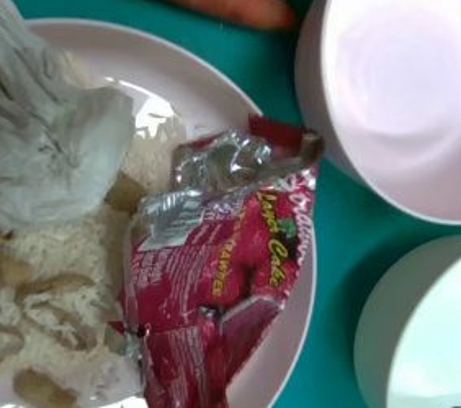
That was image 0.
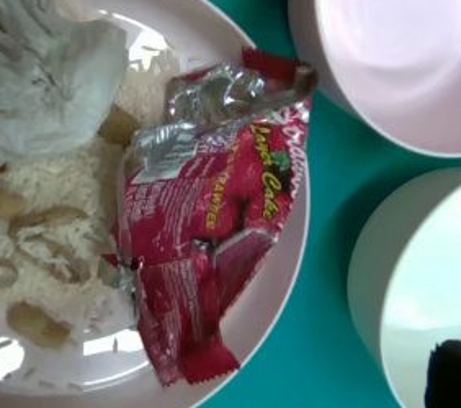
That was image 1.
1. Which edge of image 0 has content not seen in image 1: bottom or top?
Top.
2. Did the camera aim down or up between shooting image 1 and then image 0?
Up.
